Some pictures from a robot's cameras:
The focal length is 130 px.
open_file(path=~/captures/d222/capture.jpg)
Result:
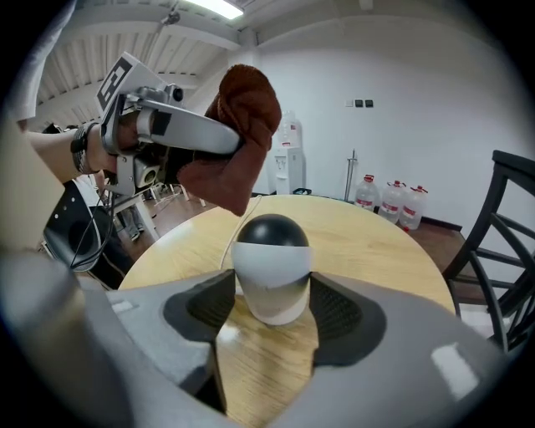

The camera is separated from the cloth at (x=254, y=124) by 0.11 meters.
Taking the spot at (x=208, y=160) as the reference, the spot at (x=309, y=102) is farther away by 1.16 meters.
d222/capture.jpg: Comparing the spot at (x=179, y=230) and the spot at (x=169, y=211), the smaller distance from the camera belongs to the spot at (x=179, y=230).
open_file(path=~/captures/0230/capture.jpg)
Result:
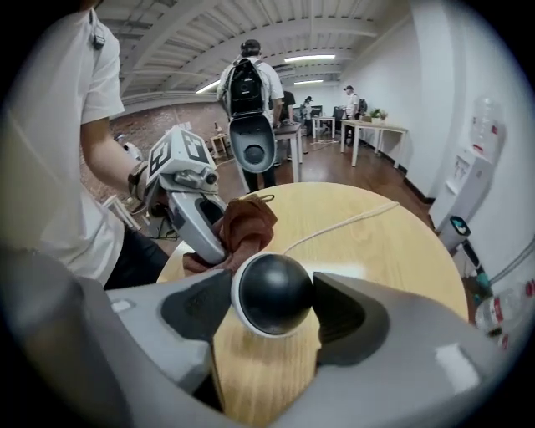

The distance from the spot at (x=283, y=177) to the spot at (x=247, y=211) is 2.00 meters.
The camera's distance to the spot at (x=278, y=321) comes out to 0.09 meters.
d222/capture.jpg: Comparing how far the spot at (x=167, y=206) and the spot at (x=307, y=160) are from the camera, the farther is the spot at (x=167, y=206).
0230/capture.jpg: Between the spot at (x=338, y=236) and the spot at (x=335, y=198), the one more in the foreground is the spot at (x=338, y=236).
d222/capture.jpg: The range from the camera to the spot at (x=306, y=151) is 1.60 meters.
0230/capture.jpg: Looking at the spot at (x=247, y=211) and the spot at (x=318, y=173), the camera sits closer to the spot at (x=247, y=211).
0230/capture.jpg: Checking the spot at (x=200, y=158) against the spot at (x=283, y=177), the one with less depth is the spot at (x=200, y=158).
